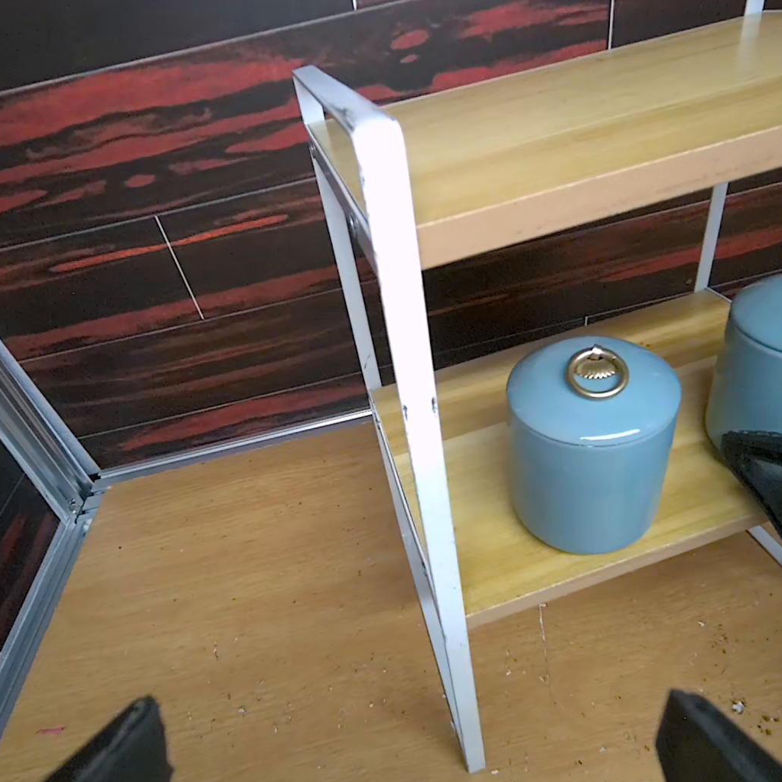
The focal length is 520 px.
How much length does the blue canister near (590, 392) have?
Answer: Approx. 9.7 cm.
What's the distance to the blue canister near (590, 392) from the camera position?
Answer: Approx. 21.2 cm.
